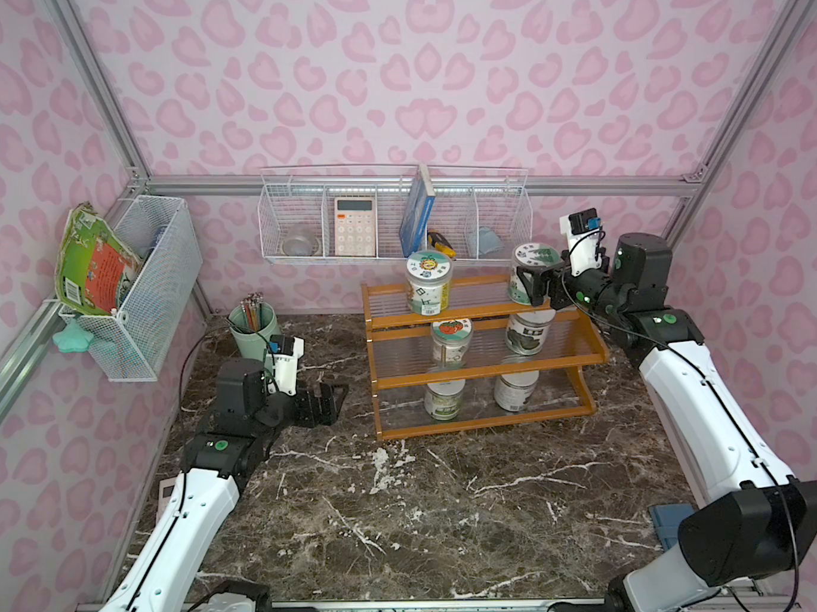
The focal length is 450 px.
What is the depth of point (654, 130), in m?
0.906
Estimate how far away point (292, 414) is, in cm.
67.8
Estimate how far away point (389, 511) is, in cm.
88.7
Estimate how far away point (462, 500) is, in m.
0.896
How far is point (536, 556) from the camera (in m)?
0.826
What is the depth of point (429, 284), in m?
0.764
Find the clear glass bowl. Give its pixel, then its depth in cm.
(298, 245), 97.2 cm
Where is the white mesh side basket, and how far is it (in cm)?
(130, 342), 73.8 cm
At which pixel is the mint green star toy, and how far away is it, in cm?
(73, 337), 63.7 cm
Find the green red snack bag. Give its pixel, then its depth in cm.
(95, 271), 75.1 cm
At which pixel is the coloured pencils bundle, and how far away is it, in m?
(252, 303), 1.008 m
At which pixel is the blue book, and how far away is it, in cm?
(420, 205), 87.3 cm
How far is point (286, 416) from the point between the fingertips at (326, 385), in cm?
13.2
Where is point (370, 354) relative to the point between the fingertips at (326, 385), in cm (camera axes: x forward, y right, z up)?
11.9, 7.1, 5.3
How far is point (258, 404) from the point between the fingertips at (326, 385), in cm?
19.1
